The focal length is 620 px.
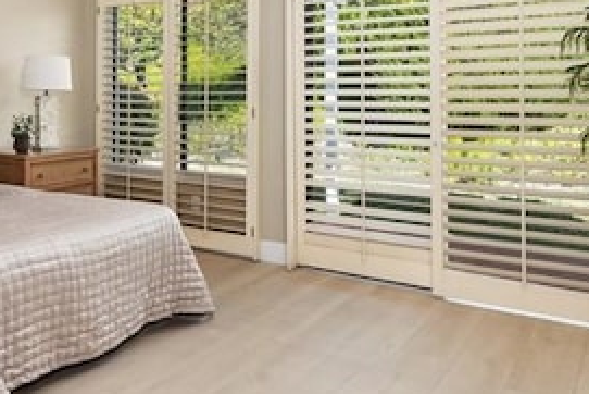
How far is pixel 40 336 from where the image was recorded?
2412 millimetres

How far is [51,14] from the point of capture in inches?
184

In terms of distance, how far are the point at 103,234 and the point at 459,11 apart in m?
2.40

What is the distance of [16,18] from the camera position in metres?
4.36

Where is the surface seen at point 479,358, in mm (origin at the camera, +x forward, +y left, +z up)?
(3212, -783, -697)

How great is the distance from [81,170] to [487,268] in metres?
2.79

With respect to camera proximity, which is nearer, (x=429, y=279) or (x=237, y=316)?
(x=237, y=316)

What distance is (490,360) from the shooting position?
10.5ft

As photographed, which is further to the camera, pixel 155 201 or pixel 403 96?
pixel 155 201

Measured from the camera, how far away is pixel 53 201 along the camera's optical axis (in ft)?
10.5

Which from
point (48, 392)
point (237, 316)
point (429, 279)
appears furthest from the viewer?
point (429, 279)

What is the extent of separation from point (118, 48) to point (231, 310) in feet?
8.26

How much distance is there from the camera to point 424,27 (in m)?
3.87

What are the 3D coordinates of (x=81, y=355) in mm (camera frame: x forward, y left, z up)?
(2616, 912, -672)

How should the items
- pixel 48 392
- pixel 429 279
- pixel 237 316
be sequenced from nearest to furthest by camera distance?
pixel 48 392
pixel 237 316
pixel 429 279

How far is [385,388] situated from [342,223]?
1635 millimetres

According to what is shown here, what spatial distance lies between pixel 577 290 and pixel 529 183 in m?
0.58

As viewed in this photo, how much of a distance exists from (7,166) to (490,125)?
3087mm

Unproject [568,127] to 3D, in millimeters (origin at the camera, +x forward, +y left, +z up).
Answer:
(3593, -1361, 393)

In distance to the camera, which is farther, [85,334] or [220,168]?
[220,168]

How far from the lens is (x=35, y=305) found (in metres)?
2.37

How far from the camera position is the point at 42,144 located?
15.0 ft

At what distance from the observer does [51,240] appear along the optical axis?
8.20 feet
